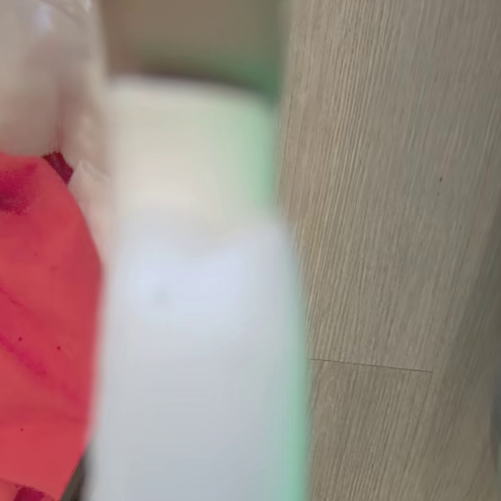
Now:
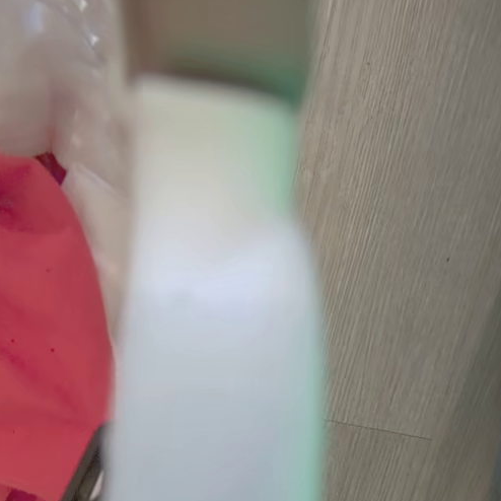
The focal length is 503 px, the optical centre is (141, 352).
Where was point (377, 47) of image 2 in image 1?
out of view
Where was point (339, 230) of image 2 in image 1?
[322, 158]
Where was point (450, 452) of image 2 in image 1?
[453, 384]
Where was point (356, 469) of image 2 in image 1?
[355, 408]
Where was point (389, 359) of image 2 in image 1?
[384, 291]
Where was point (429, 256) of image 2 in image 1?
[421, 177]
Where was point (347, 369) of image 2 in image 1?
[340, 306]
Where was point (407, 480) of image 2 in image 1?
[409, 416]
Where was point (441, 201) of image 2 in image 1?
[431, 116]
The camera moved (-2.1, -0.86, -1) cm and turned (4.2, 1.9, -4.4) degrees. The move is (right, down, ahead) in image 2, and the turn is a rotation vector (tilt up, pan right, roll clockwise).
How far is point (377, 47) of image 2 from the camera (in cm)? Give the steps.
Same point in image 1: out of view, so can't triangulate
Estimated depth ≈ 31.4 cm
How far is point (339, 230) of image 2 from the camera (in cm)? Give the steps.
Same point in image 1: (322, 158)
Lens distortion: small
With the camera's turn undone = (322, 158) rotated by (-4.2, -1.9, 4.4) degrees = (312, 214)
Disparity in x = 312 - 339 = -27 px
Pixels from centre = 312 - 141 = 171 px
Depth = (focal length · move right - pixels from centre · move ahead) / disparity = (503 · (-2.1) - 171 · (-1)) / (-27) = (-1056.3 - (-171)) / (-27) = -885.3 / (-27) = 32.8 cm
